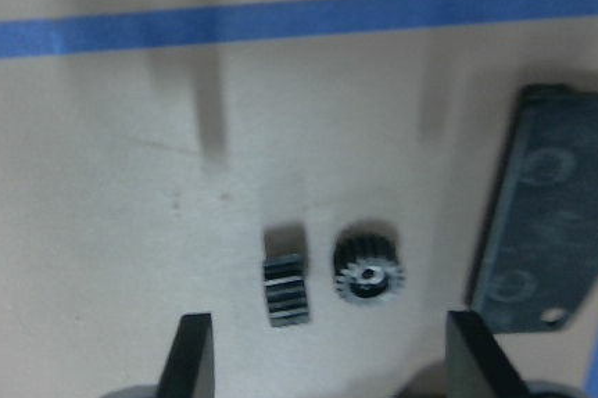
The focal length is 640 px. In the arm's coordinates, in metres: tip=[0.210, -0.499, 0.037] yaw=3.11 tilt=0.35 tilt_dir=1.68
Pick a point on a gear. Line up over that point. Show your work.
Gear: at (368, 275)
Going straight down, the gripper lands at: (311, 233)
Offset right in the image: about 0.017 m
Offset up in the image: about -0.013 m
Image right, in the arm's axes = (cos(yaw), sin(yaw)) = (cos(3.11), sin(3.11)) = (-1.000, 0.032)
Image up, in the arm's axes = (-sin(yaw), cos(yaw)) = (-0.032, -1.000)
Move = offset right * image right + offset up * image up = 0.017 * (-1.000, 0.032) + (-0.013) * (-0.032, -1.000) = (-0.017, 0.014) m
New position = tip + move = (0.210, -0.499) + (-0.017, 0.014) = (0.193, -0.485) m
Distance to move = sqrt((-0.017)^2 + 0.014^2) = 0.022 m
Lined up before moving (within 0.02 m)? 0.022 >= 0.02, so no
